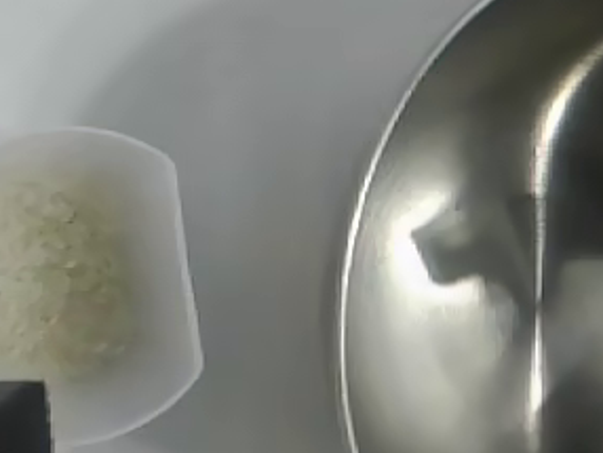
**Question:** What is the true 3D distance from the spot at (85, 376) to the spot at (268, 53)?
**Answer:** Roughly 11.3 cm.

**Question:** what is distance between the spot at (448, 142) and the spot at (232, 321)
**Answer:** Roughly 8.7 cm.

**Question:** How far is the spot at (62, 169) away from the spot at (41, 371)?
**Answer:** Roughly 5.8 cm.

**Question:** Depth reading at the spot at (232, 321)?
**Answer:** Roughly 34.2 cm.

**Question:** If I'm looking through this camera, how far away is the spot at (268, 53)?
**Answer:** Roughly 34.8 cm.

